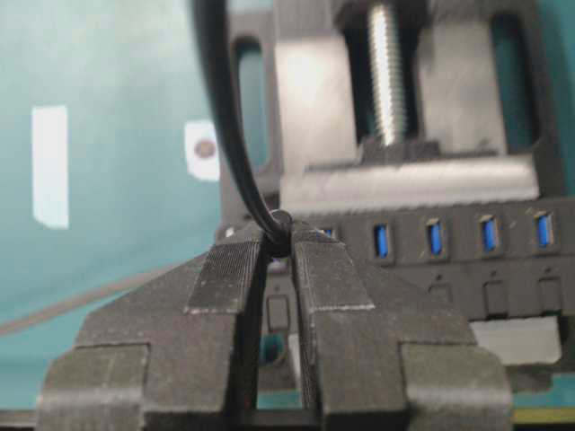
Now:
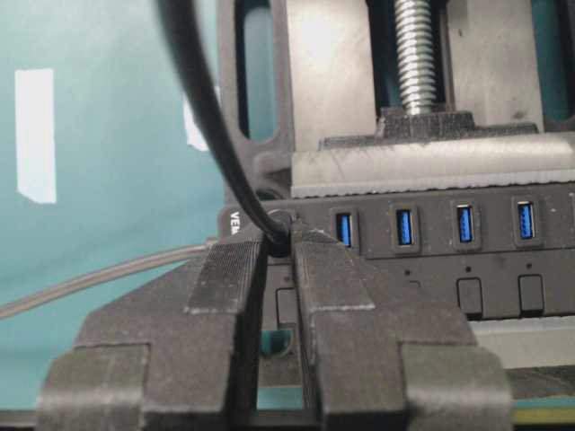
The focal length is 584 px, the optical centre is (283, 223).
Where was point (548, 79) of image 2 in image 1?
[512, 112]
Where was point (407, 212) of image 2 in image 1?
[383, 227]
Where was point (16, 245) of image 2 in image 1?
[30, 266]
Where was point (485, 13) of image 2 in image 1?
[451, 55]
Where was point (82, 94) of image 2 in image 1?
[93, 130]
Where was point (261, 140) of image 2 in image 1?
[255, 169]
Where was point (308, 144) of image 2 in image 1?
[295, 169]
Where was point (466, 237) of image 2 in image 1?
[436, 249]
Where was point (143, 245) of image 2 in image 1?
[147, 265]
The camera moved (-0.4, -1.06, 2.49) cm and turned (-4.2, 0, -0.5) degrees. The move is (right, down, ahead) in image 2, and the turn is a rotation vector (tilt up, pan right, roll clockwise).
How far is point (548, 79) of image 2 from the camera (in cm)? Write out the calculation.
Same point in image 1: (512, 112)
Lens distortion: small
Without the rotation = (512, 112) rotated by (4.2, 0, 0.5) degrees = (517, 69)
Shift in x = 517 - 548 = -31 px
Pixels from centre = 517 - 283 = 234 px
Depth = (focal length * move right - pixels from centre * move ahead) / shift = (584 * (-0.4) - 234 * 2.49) / (-31) = (-233.6 - 582.66) / (-31) = -816.26 / (-31) = 26.3 cm
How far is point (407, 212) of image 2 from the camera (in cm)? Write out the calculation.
Same point in image 1: (383, 227)
Lens distortion: small
Without the rotation = (383, 227) rotated by (4.2, 0, 0.5) degrees = (383, 185)
Shift in y = 185 - 212 = -27 px
Pixels from centre = 185 - 223 = -38 px
Depth = (focal length * move down - pixels from centre * move ahead) / shift = (584 * (-1.06) - (-38) * 2.49) / (-27) = (-619.04 - (-94.62)) / (-27) = -524.42 / (-27) = 19.4 cm
